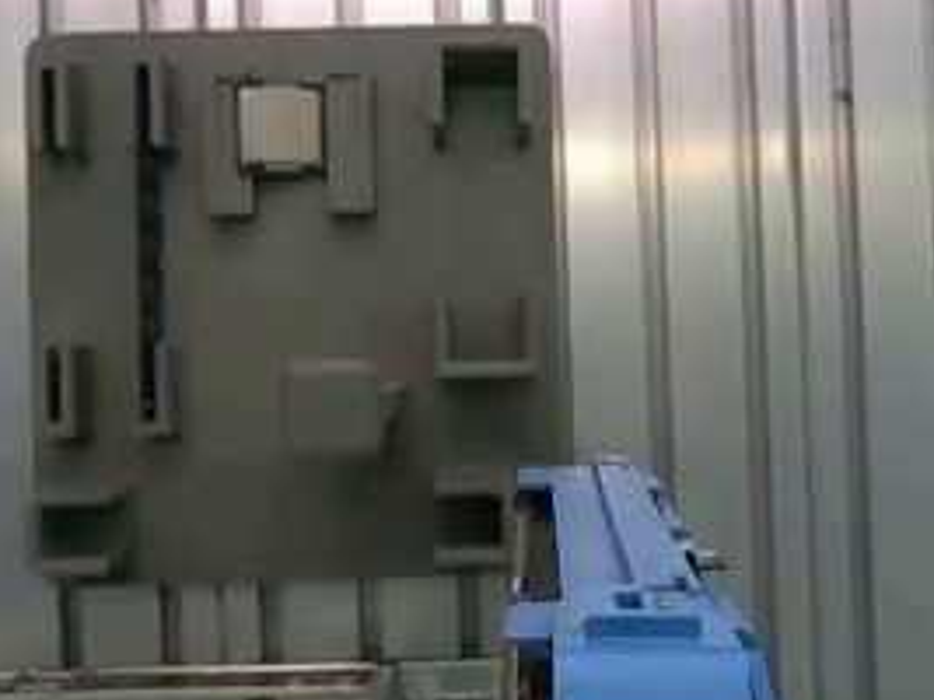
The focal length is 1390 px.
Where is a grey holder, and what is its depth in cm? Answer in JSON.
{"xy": [379, 285], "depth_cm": 55.2}
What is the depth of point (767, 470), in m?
0.565
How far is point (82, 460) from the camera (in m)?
0.548
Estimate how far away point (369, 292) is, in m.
0.552
